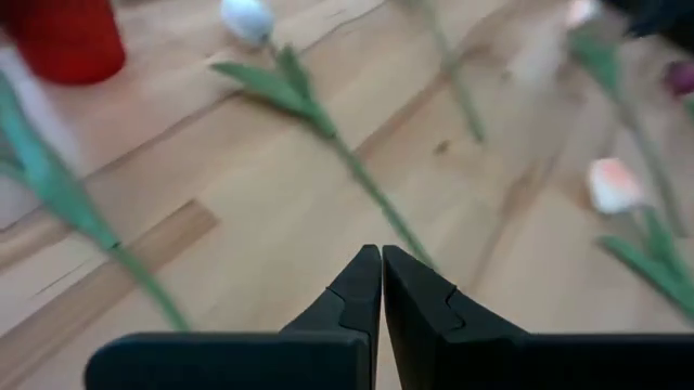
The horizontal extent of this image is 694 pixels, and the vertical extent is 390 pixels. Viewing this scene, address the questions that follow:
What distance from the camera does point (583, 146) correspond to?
1.092ft

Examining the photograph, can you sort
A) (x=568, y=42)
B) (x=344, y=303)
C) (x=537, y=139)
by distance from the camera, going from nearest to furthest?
(x=344, y=303) < (x=537, y=139) < (x=568, y=42)

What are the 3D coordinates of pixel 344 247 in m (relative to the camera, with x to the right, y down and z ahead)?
(-0.004, 0.030, 0.215)

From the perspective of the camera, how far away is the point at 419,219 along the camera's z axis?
0.787 ft

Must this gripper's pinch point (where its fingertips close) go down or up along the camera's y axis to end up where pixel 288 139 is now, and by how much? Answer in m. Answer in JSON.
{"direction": "up", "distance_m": 0.060}

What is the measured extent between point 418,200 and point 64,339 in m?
0.21

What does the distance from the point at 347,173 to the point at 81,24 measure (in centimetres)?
18.0

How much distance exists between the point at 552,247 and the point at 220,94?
0.27 meters

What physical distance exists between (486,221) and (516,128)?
117mm

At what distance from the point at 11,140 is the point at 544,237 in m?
0.34

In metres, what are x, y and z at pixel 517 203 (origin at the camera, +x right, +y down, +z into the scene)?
(0.130, 0.004, 0.272)

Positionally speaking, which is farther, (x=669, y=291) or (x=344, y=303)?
(x=669, y=291)

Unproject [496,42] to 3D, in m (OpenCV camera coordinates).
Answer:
(0.162, -0.173, 0.388)

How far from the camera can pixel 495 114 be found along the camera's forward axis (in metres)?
0.32

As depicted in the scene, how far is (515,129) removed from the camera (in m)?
0.32

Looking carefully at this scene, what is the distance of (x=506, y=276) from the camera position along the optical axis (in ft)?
0.77

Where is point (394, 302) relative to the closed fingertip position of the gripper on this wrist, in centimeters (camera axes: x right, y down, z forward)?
(0.1, 0.7, -2.2)

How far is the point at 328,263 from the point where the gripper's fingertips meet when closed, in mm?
102

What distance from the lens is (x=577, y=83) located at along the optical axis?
0.39 m

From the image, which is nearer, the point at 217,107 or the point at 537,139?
the point at 217,107

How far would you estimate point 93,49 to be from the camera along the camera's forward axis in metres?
0.21

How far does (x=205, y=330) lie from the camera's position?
173mm

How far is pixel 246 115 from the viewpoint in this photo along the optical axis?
0.25m

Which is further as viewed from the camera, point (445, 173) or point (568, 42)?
point (568, 42)

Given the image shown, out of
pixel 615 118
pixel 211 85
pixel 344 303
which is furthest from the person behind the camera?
pixel 615 118

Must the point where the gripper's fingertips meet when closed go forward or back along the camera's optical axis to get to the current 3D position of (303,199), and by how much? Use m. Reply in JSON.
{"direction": "forward", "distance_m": 0.114}

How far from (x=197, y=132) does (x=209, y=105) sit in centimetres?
2.5
